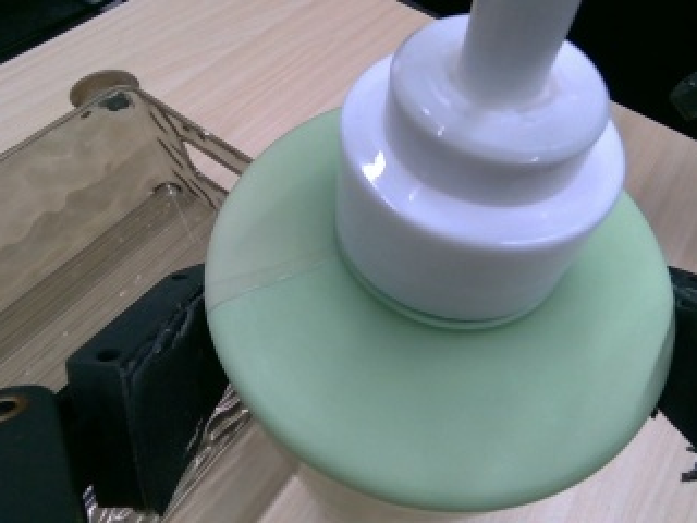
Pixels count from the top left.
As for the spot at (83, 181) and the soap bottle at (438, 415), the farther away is the spot at (83, 181).
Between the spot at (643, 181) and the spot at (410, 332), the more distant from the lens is the spot at (643, 181).
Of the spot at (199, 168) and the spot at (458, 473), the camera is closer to the spot at (458, 473).
